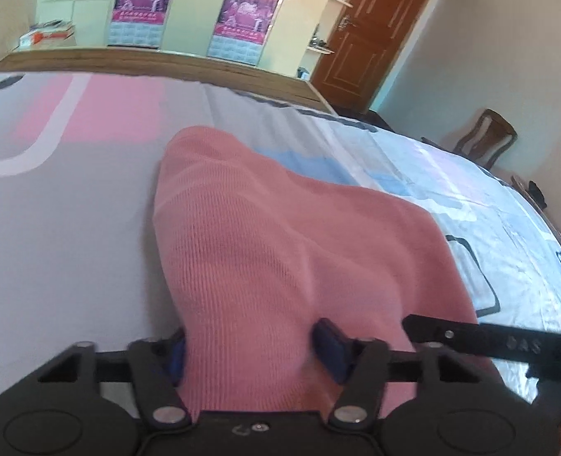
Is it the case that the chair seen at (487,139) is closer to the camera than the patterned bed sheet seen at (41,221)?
No

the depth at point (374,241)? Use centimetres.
21.8

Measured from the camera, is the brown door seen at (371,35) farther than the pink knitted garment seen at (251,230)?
Yes

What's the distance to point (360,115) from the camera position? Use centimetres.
318.7

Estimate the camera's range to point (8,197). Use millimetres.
159

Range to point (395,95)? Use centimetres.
300.4

